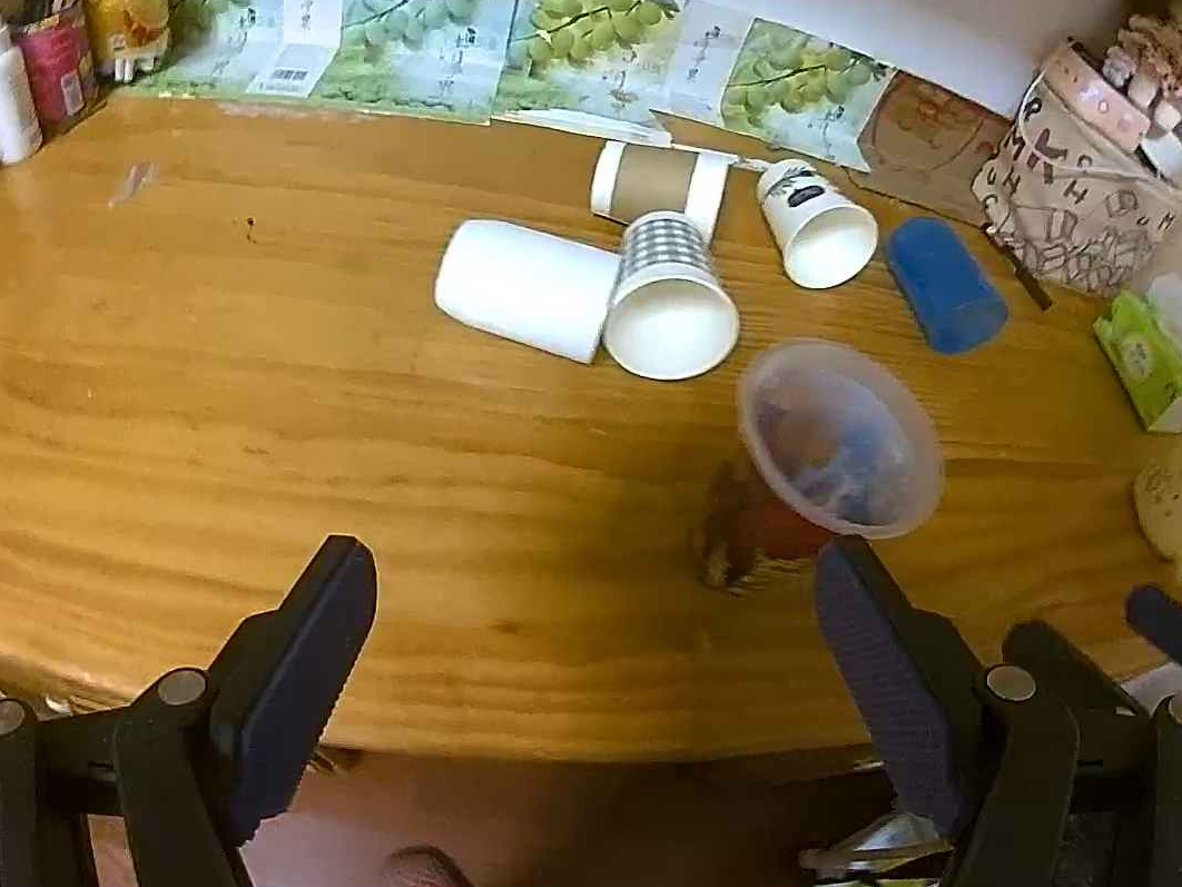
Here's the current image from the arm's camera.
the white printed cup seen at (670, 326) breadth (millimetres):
65
